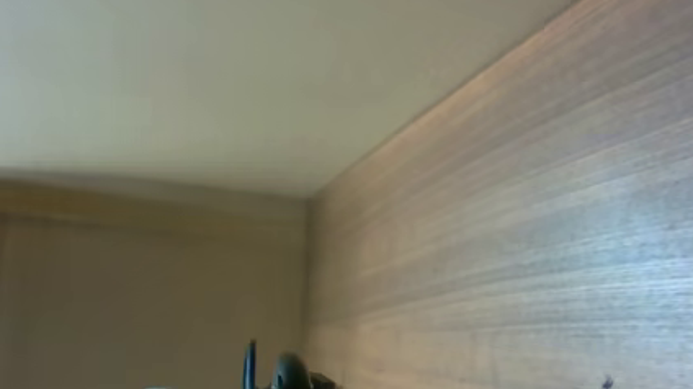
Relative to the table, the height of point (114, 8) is 38.8 cm.
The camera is 32.8 cm above the table.
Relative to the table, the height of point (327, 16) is 19.1 cm.
